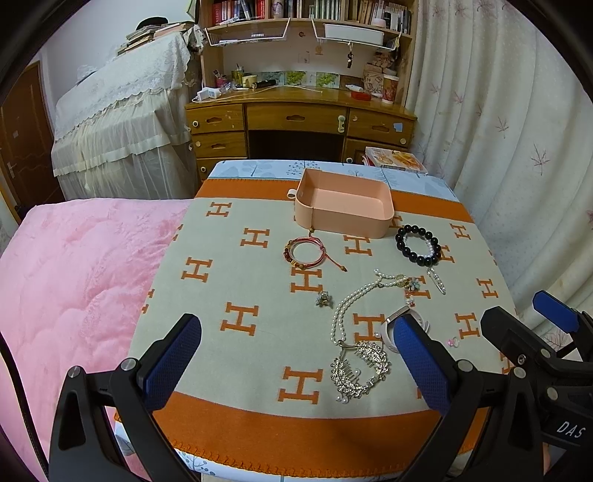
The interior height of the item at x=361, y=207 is 2 in.
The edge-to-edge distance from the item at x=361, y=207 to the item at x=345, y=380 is 3 in.
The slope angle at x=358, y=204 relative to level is 1°.
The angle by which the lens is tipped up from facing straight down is 43°.
